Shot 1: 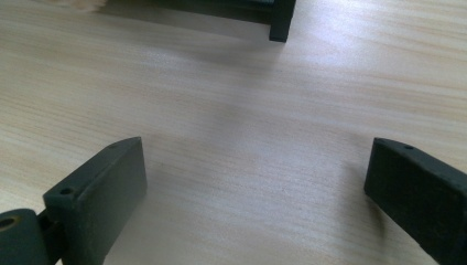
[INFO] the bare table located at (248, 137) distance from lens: 0.115 m
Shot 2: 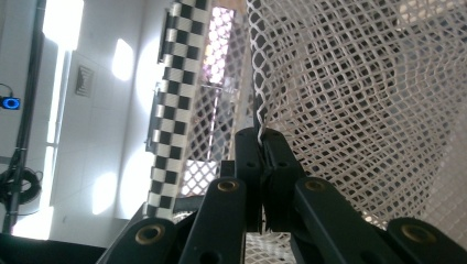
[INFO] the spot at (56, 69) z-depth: 2.434 m
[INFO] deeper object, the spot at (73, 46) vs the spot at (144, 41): the spot at (144, 41)
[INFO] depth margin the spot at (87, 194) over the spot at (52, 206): 0.506 m
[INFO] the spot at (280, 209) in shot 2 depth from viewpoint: 0.076 m
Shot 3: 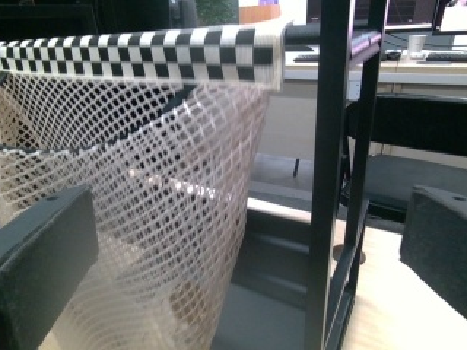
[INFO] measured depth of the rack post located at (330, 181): 0.160 m
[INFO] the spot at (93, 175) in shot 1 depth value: 0.062 m
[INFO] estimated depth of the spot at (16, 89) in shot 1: 0.128 m
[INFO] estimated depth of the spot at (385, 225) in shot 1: 0.092 m
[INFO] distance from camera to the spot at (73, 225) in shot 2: 2.964 m
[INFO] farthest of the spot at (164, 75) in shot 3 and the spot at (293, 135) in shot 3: the spot at (293, 135) in shot 3
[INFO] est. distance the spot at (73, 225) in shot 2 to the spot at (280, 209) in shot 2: 3.708 m
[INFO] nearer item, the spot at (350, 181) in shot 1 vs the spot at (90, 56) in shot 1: the spot at (350, 181) in shot 1
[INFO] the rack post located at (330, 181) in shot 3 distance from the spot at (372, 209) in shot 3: 0.963 m
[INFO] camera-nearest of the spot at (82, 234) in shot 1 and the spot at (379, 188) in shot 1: the spot at (82, 234) in shot 1
